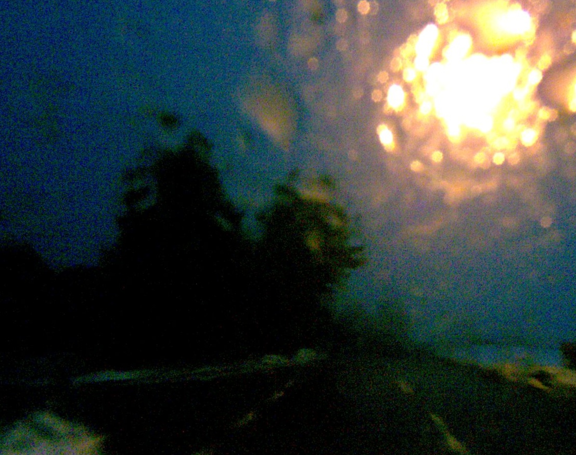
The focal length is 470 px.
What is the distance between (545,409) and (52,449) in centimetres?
831

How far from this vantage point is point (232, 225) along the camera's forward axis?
2913 centimetres

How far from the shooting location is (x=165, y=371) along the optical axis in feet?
70.2

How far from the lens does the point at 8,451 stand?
7022 millimetres

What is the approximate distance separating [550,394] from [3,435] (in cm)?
1087

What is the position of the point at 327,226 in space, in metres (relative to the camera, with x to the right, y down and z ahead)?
(3.54, -0.15, 43.02)

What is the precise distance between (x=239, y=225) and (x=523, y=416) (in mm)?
22637

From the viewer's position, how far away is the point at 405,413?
824cm

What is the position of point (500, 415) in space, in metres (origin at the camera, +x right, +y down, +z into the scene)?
(3.71, 3.22, 7.48)

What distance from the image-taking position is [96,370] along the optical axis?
20978 mm

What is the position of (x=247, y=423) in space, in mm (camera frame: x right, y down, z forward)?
(-764, 3472, 8226)

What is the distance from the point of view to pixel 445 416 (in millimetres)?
7684

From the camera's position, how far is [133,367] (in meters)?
21.8

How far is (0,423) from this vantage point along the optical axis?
10432mm

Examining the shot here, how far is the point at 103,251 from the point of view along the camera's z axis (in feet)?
92.5

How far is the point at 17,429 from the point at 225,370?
1348 centimetres

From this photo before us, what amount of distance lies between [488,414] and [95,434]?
696 centimetres

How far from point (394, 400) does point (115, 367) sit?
15.6 metres
